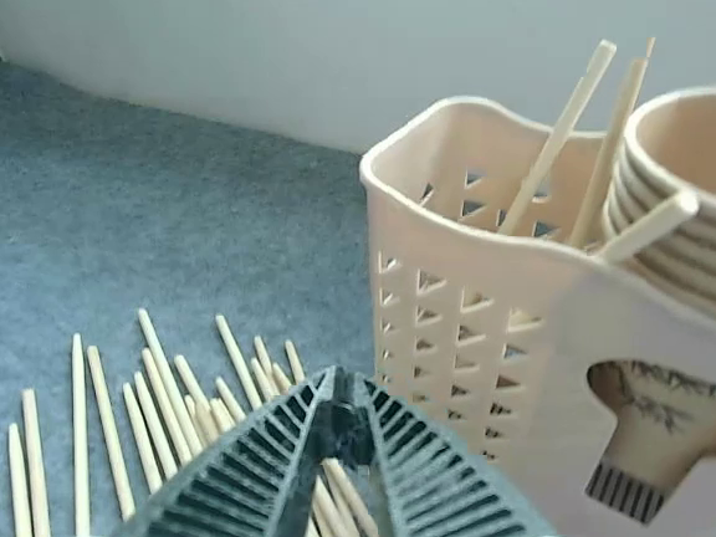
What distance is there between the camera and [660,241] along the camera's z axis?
124 mm

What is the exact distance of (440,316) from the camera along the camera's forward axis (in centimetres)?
18.0

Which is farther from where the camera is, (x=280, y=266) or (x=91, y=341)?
(x=280, y=266)

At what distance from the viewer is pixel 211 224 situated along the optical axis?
424 millimetres

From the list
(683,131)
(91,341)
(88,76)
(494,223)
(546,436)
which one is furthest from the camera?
(88,76)

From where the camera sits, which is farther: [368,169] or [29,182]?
[29,182]

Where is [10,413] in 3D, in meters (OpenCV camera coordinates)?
(-0.178, 0.074, 0.295)

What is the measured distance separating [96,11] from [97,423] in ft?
1.444

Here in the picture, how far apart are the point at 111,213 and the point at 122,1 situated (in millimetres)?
230

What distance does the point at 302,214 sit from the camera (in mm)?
433

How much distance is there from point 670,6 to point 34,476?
0.431m

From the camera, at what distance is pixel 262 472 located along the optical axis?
0.095m

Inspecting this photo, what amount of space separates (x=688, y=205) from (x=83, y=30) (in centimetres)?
62.3

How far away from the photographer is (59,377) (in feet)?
1.025

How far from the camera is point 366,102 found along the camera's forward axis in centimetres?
48.2

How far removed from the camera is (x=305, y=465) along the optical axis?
0.340 feet

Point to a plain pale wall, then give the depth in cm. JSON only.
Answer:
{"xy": [256, 40], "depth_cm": 49.6}

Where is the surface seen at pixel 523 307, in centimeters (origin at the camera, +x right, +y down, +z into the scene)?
(4.7, 1.1, 15.6)
